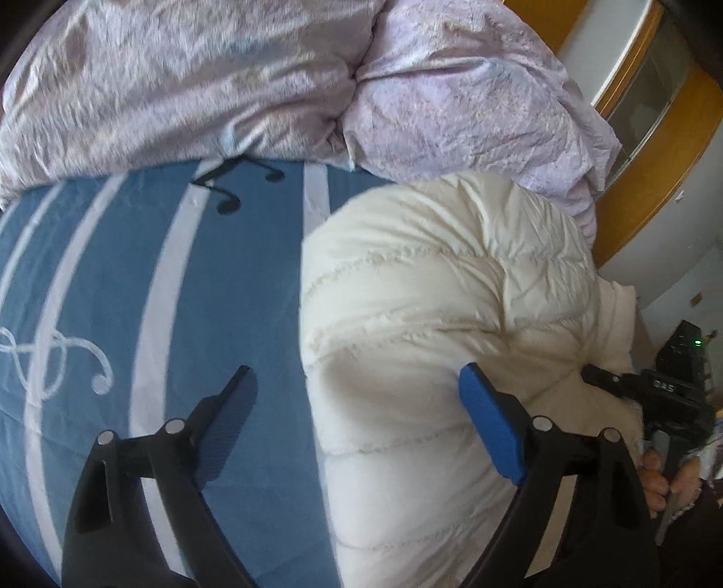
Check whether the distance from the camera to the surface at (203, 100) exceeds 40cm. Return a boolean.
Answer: False
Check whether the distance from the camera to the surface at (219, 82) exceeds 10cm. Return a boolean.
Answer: True
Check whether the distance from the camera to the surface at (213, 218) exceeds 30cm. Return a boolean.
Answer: False
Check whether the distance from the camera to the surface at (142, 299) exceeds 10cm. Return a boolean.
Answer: True
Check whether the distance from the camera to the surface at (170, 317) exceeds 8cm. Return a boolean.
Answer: True
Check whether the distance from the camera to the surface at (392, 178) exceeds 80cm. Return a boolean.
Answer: False
